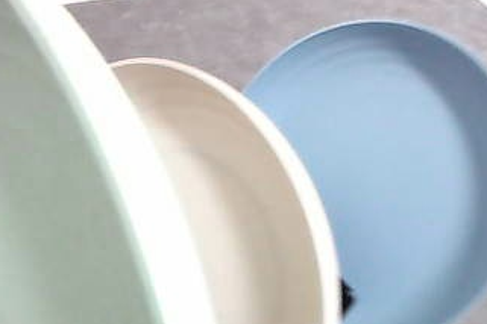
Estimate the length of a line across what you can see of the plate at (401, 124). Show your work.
Physical size: about 18.6 cm
Opposite edges: (351, 22), (461, 314)
Size in pixels = sqrt((461 - 351)^2 + (314 - 22)^2) = 312 px
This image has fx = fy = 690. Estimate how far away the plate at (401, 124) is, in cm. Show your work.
Depth = focal length * physical size / size in pixels = 690 * 18.6 / 312 = 41.1 cm
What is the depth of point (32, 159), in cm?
16.1
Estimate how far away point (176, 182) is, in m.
0.329
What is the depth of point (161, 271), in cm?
9.0
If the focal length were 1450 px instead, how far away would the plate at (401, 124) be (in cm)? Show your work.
Depth = focal length * physical size / size in pixels = 1450 * 18.6 / 312 = 86.4 cm
